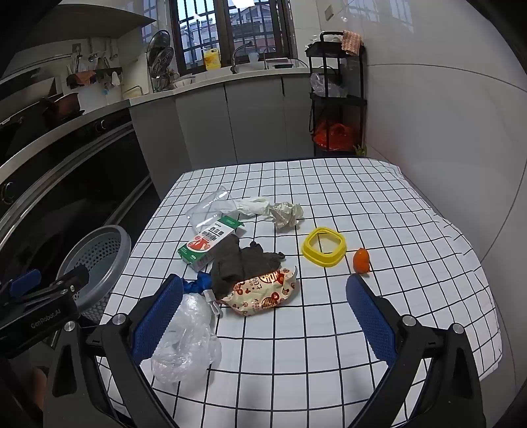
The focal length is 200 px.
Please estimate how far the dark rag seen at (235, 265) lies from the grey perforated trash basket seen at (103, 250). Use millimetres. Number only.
471

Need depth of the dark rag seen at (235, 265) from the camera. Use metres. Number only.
0.287

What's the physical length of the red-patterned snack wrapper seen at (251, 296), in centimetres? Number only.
9.5

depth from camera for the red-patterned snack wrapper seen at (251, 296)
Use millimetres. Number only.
255

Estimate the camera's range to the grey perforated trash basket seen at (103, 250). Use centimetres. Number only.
45.8

